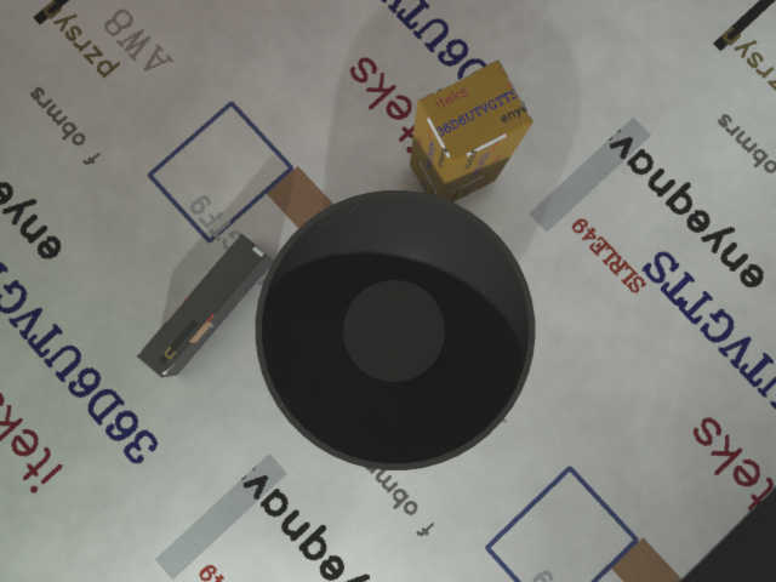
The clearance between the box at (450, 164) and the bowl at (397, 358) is 0.007 m.
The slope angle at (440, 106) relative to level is 0°.
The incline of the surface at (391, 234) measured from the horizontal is 56°.
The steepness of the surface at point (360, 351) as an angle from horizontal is 0°.
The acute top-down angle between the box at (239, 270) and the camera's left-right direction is 50°.
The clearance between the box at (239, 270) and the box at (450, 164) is 0.088 m.
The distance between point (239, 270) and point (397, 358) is 0.091 m.
